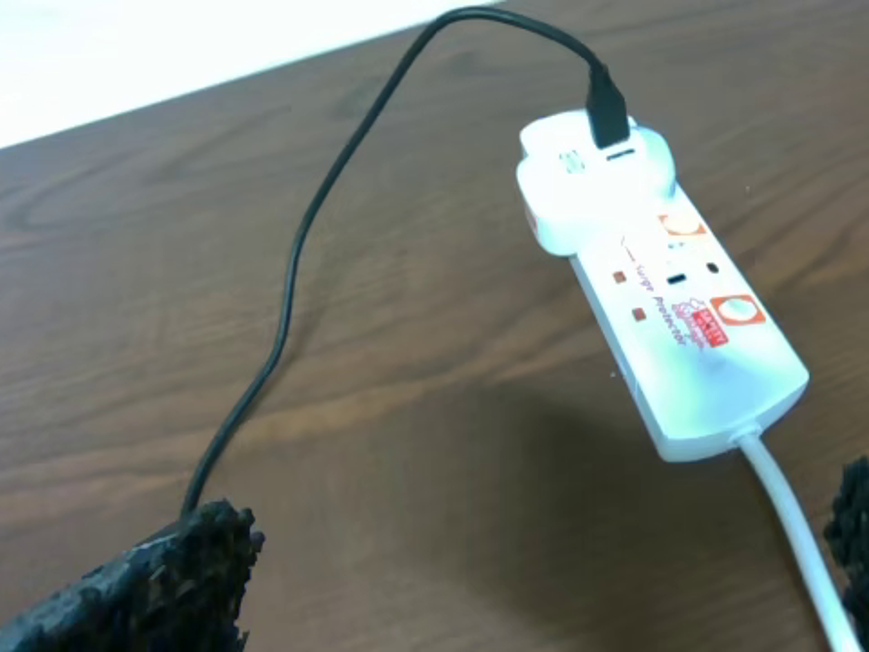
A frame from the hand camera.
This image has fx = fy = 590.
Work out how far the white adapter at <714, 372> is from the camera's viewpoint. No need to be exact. About 9 inches.
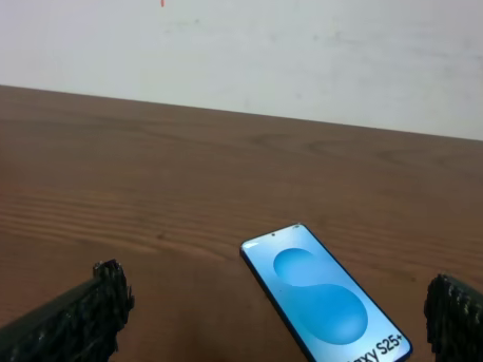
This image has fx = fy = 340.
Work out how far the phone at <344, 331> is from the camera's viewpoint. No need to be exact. About 10 inches.
